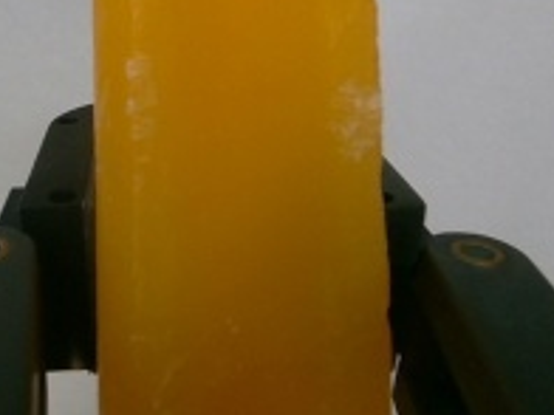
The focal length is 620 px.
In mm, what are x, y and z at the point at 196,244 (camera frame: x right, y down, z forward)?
(-10, 4, 73)

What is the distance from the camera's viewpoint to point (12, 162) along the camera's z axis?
0.178 metres

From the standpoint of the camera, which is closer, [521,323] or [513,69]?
[521,323]

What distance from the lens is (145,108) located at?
0.229 feet

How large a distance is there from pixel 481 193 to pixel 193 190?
0.491 feet

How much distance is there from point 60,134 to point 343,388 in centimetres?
6.2

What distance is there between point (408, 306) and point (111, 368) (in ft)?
0.131

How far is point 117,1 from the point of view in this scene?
2.71 inches

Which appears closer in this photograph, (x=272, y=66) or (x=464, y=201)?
(x=272, y=66)

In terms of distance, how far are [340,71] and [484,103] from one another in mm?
146

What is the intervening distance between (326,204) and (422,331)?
2.1cm

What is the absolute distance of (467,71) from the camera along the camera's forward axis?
20.8 cm

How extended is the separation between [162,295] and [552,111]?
0.175m

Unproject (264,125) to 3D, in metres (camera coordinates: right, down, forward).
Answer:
(-0.002, -0.010, 0.073)

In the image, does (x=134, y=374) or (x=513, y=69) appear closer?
(x=134, y=374)

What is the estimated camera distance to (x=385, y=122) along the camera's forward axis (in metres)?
0.201

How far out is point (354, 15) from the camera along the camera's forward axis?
7.4cm

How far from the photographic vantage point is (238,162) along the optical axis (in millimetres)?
73

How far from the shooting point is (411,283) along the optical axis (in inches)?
3.41

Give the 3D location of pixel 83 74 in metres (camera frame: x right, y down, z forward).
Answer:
(-0.061, -0.042, 0.186)

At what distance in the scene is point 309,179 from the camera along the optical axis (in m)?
0.075
